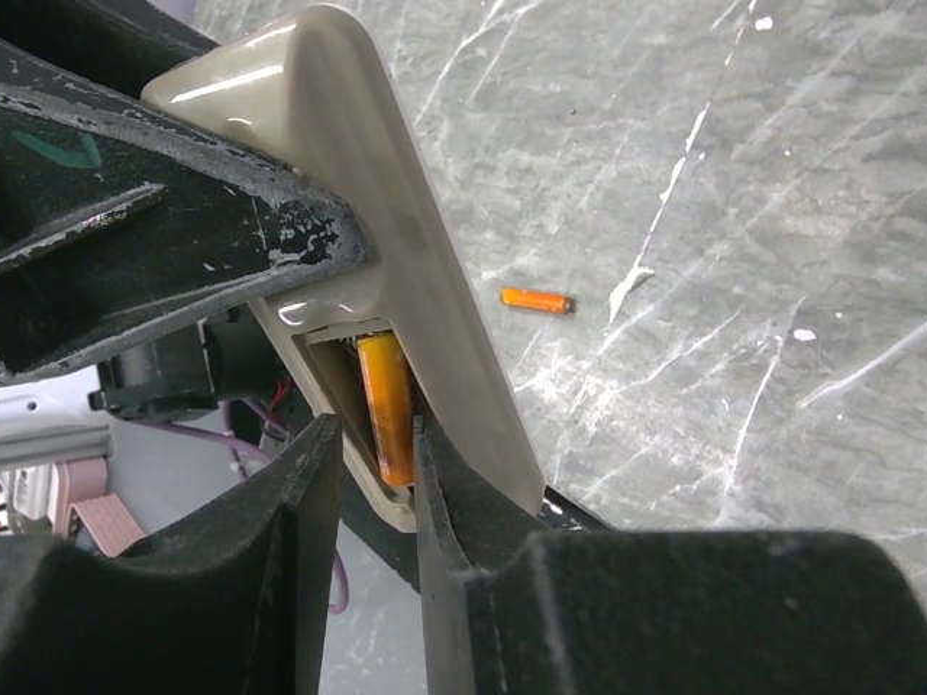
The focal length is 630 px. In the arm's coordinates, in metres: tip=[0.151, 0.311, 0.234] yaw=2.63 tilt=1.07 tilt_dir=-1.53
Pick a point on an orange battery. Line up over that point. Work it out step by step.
Orange battery: at (552, 303)
Spot straight below the gripper: (703, 374)
Offset right in the image ≈ -0.078 m
Offset up in the image ≈ 0.037 m
Image right, in the arm's axes = (cos(yaw), sin(yaw)) = (cos(2.63), sin(2.63)) = (-0.872, 0.490)
Image up, in the arm's axes = (-sin(yaw), cos(yaw)) = (-0.490, -0.872)
Move = offset right × image right + offset up × image up = -0.078 × (-0.872, 0.490) + 0.037 × (-0.490, -0.872) = (0.050, -0.070) m
Target = tip + move = (0.151, 0.311) + (0.050, -0.070) = (0.201, 0.241) m
Length of the move = √(0.050² + (-0.070)²) = 0.086 m
Lined up already (within 0.02 m)? 0.086 ≥ 0.02, so no
